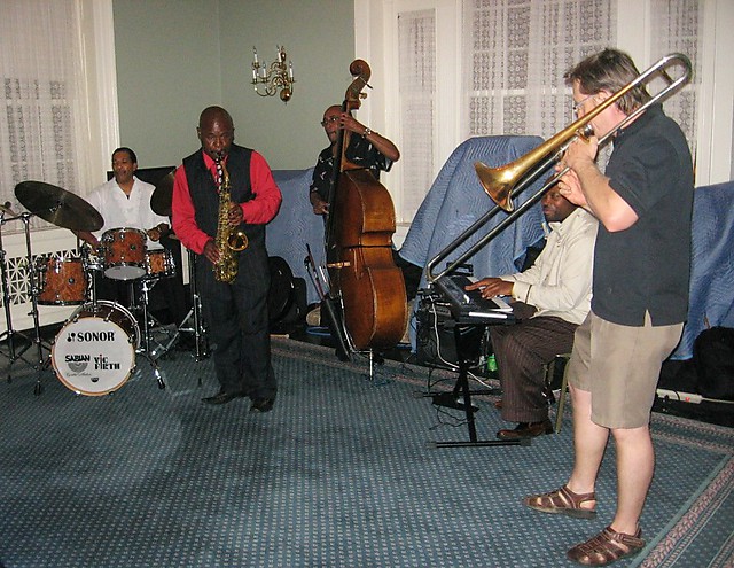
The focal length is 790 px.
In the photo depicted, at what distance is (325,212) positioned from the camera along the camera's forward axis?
4941mm

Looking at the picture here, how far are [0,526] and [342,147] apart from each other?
2.53m

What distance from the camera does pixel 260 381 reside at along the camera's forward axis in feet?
13.8

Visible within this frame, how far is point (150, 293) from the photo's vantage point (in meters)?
5.81

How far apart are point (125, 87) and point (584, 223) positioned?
4.19 metres

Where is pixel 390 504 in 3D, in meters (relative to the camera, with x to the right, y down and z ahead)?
(0.09, 0.87, 3.14)

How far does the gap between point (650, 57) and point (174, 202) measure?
115 inches

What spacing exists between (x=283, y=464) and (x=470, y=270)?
1.55 m

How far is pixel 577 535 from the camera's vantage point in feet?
9.39

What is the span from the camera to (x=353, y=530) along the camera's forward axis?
9.61 feet

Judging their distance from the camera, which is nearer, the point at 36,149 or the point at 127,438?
the point at 127,438

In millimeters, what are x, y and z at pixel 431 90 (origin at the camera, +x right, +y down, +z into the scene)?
(473, -1416, 5805)

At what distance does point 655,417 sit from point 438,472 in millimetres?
1284

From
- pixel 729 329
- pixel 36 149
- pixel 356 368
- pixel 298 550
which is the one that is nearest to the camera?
pixel 298 550

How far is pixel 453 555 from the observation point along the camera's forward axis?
2748mm

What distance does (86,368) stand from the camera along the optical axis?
4.41 meters

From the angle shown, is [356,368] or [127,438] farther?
[356,368]

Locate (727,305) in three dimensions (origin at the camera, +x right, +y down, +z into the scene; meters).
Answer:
(1.88, 0.11, 4.14)

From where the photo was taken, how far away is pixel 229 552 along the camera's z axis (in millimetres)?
2797

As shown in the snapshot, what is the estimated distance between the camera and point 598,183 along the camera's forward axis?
7.52 feet

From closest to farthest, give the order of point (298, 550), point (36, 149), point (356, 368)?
point (298, 550), point (356, 368), point (36, 149)

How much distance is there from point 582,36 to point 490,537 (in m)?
3.40

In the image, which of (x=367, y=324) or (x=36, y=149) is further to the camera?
(x=36, y=149)
